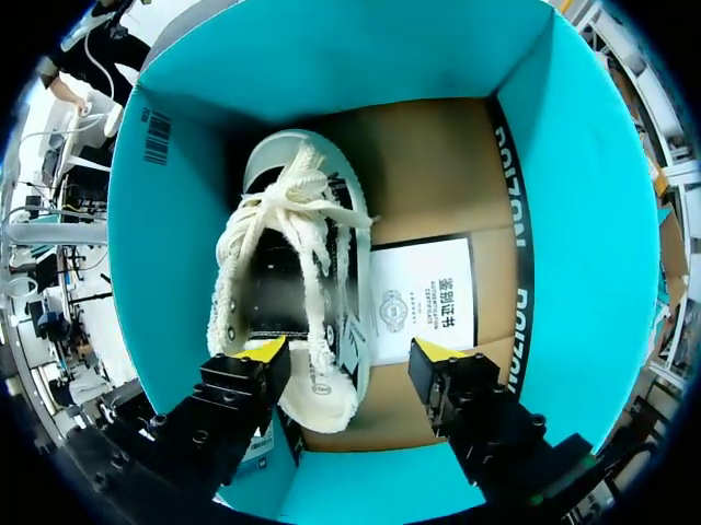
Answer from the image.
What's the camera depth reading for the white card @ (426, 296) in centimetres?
20.1 cm.
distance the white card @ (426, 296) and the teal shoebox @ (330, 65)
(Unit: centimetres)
20.9 cm.
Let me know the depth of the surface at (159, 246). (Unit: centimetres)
10.4 cm.
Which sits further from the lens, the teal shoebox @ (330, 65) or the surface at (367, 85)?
The surface at (367, 85).
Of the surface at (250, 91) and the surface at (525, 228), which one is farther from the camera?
The surface at (525, 228).
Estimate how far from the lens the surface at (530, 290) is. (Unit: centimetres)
15.8 cm.
